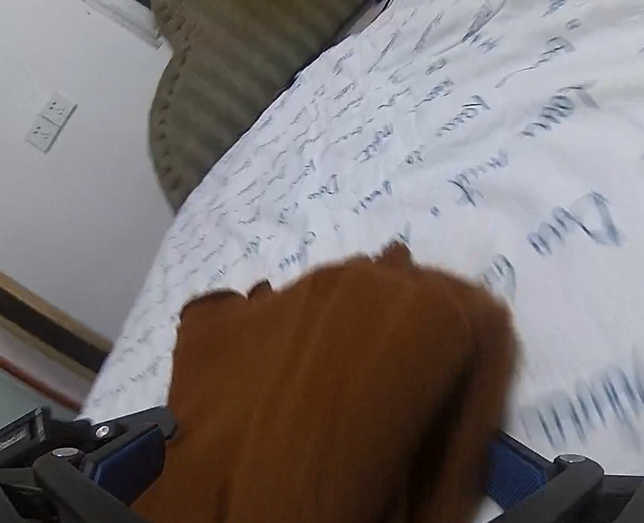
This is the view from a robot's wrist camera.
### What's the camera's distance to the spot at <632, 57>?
6.2in

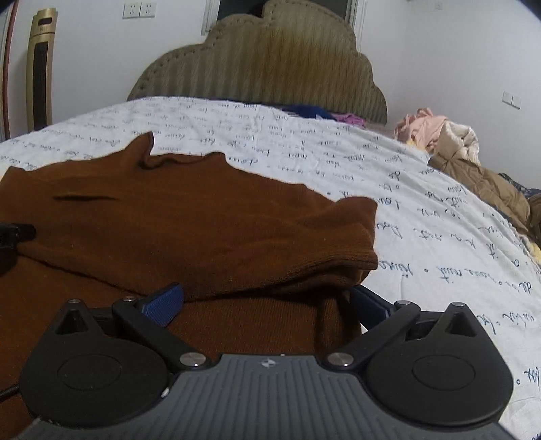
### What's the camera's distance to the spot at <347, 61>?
60.3in

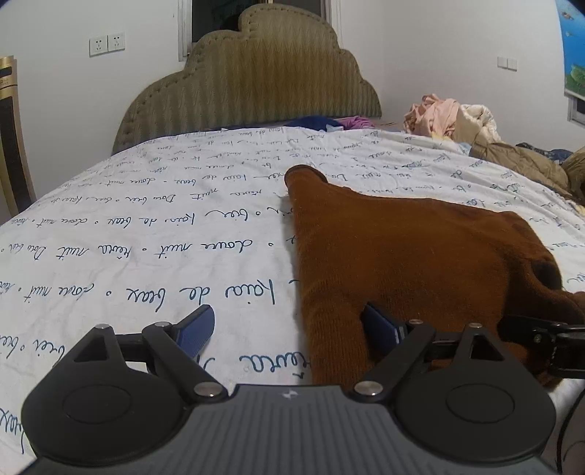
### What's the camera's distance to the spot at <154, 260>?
9.0in

